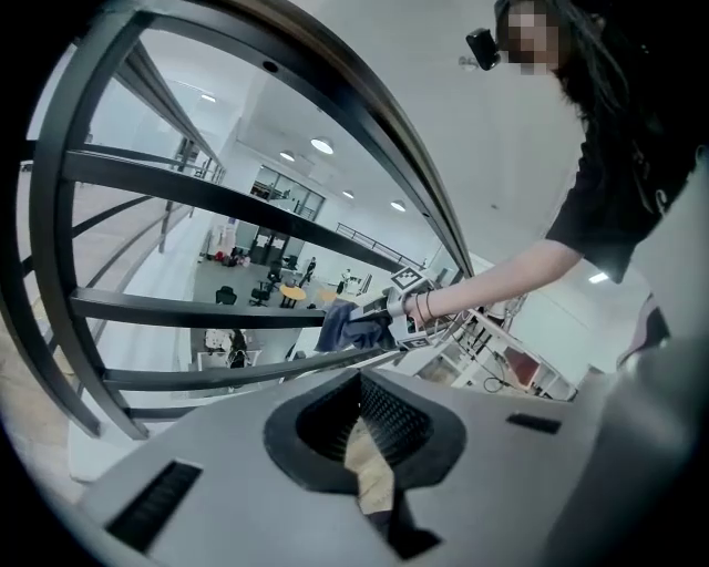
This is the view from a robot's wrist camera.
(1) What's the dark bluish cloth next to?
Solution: It's next to the dark metal railing, at the end of the device the person is holding.
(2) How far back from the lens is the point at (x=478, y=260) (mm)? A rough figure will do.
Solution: 5681 millimeters or so.
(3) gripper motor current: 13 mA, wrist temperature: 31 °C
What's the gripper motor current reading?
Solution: 13 mA
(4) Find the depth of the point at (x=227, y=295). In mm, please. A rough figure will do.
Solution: 3479 millimeters.
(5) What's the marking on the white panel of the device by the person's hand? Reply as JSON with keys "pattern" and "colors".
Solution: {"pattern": "square fiducial-style marker", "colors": ["black", "white"]}
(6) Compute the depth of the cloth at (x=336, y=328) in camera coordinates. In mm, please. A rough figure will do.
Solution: I'd estimate 399 millimeters.
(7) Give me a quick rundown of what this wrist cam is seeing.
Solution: A person in a black short-sleeved top is reaching out to a dark metal railing, with a hand-held device and a dark bluish cloth at the rail. Beyond the railing is a bright indoor space on a lower level, with office chairs, tables and round ceiling lights. The gripper's grey body and black textured jaws fill the bottom of the view.
